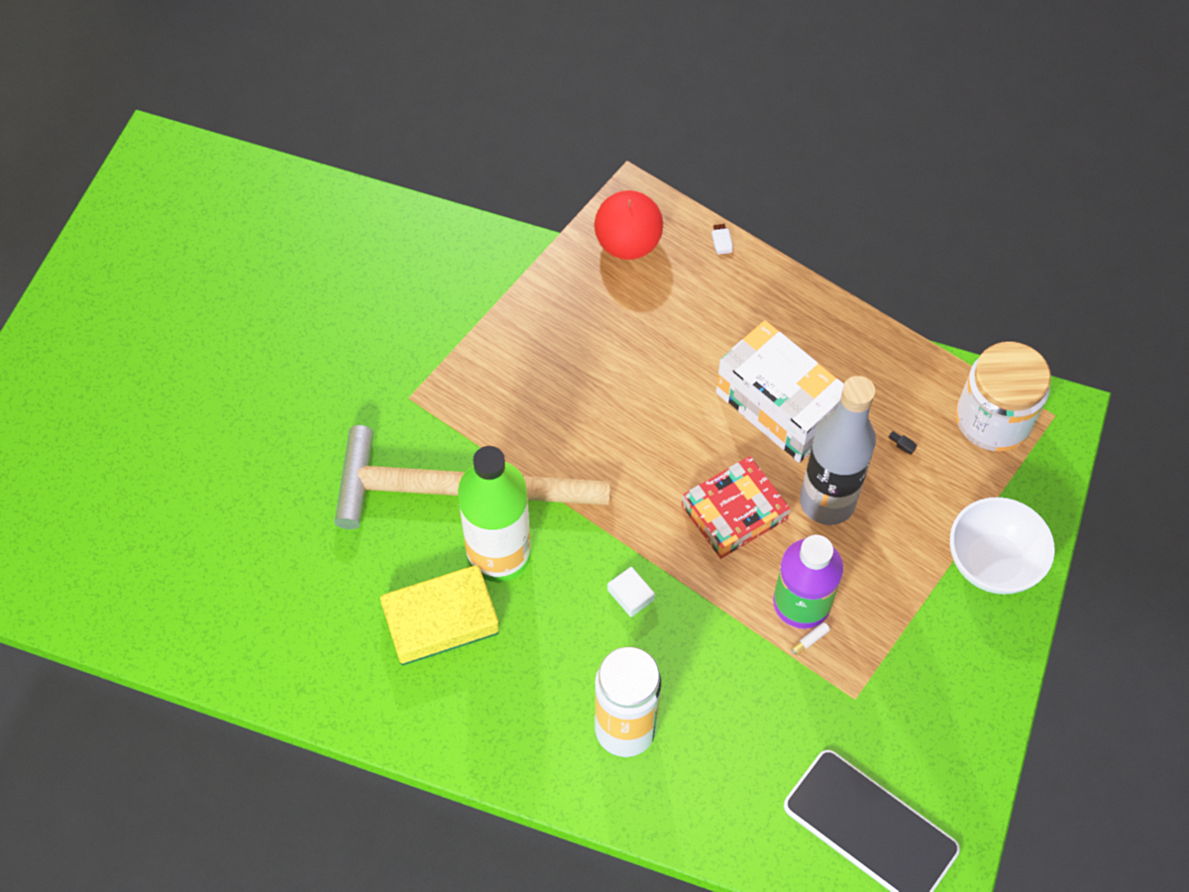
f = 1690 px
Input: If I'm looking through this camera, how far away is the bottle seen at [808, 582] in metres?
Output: Around 1.64 metres.
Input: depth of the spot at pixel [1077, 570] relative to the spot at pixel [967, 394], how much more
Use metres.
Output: Around 0.69 metres.
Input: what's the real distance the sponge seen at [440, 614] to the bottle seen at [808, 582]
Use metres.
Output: Around 0.37 metres.
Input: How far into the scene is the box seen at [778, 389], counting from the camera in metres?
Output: Around 1.77 metres.
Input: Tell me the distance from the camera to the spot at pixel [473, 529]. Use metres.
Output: Around 1.65 metres.
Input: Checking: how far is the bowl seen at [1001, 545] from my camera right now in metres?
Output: Around 1.76 metres.
